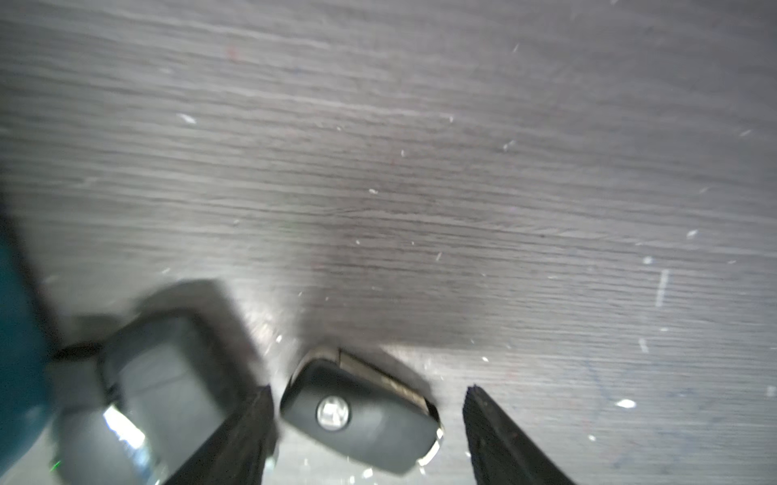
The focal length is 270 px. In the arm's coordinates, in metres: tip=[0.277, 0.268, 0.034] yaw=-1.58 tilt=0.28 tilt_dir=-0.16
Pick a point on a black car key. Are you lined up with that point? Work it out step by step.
Black car key: at (344, 403)
Going straight down, the gripper lands at: (379, 382)
Gap right in the picture ≈ -0.013 m
Gap up in the picture ≈ -0.006 m
Picture right, in the arm's axes = (cos(yaw), sin(yaw)) = (cos(-1.58), sin(-1.58)) = (-0.009, -1.000)
Picture up, in the arm's axes = (-sin(yaw), cos(yaw)) = (1.000, -0.009)
Move = gap right * picture right + gap up * picture up = -0.013 * (-0.009, -1.000) + (-0.006) * (1.000, -0.009) = (-0.006, 0.013) m
Goal = tip + move = (0.277, 0.268) + (-0.006, 0.013) = (0.271, 0.281) m
Length of the move = sqrt((-0.006)^2 + 0.013^2) = 0.014 m
Lined up (within 0.02 m)? 0.014 < 0.02, so yes
